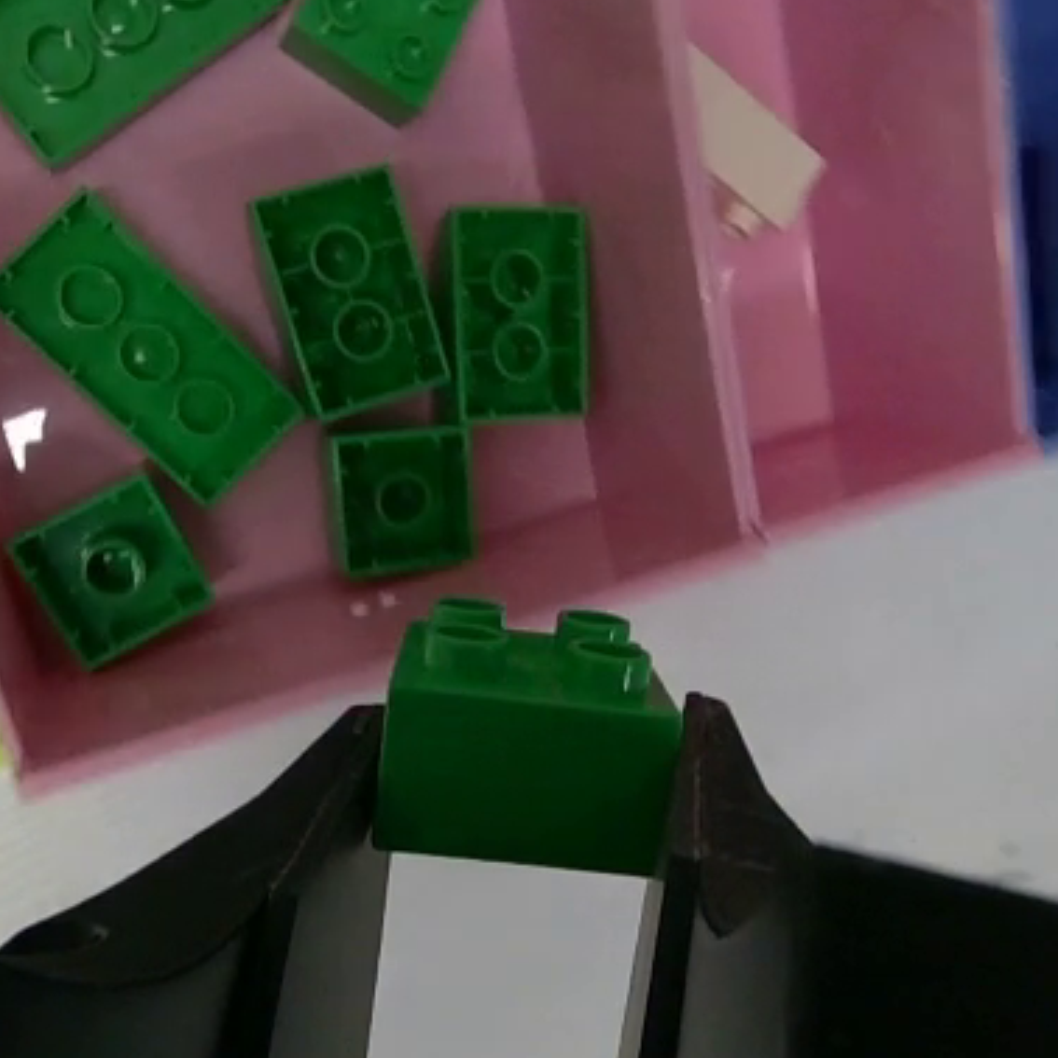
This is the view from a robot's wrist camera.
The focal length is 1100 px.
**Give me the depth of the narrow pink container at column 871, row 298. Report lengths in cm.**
28.1

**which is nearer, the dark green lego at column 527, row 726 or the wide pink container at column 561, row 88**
dark green lego

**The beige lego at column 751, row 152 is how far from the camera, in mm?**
250

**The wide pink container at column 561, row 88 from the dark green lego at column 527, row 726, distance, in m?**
0.184

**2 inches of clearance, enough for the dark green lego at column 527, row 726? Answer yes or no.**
Yes

